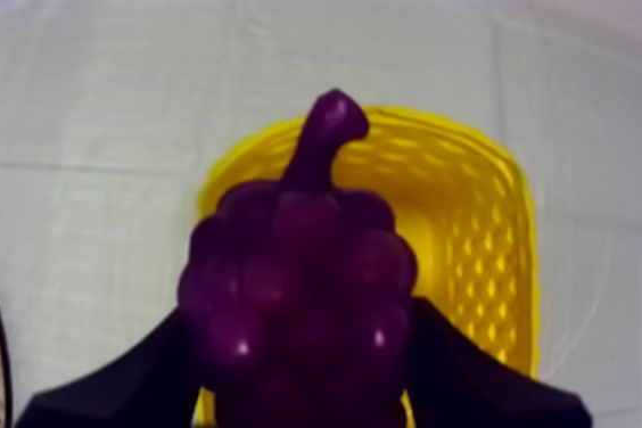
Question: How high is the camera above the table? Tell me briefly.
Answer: The camera is at 306 millimeters.

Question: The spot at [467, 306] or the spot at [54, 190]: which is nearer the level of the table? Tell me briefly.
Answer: It's the spot at [54, 190].

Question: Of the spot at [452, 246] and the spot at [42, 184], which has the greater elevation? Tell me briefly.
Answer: It's the spot at [452, 246].

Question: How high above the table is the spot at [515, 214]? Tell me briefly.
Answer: It's 96 millimeters up.

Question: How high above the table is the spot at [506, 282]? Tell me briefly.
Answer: Its height is 78 millimeters.

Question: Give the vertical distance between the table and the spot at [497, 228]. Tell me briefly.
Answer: It's 77 millimeters up.

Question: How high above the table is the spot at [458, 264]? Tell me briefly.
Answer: Its height is 28 millimeters.

